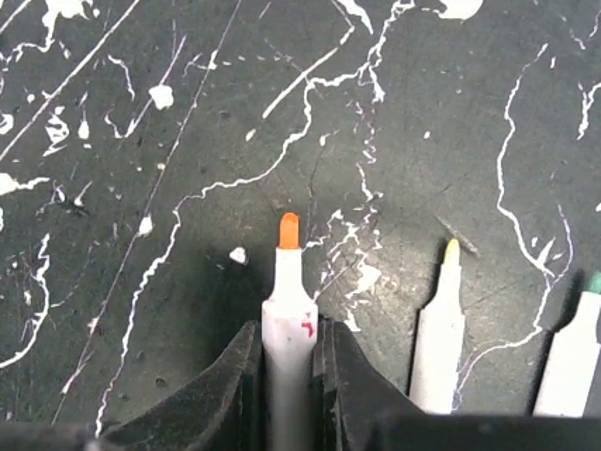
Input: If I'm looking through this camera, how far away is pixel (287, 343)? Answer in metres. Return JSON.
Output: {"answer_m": 0.129}
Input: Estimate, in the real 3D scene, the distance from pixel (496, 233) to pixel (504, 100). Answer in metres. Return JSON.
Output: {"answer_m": 0.038}
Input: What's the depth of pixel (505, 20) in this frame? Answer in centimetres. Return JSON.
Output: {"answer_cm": 16.2}
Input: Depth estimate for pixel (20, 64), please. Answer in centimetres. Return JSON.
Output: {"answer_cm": 15.7}
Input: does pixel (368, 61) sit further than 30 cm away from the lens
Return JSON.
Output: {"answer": false}
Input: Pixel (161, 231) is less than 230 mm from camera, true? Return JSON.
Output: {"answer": true}
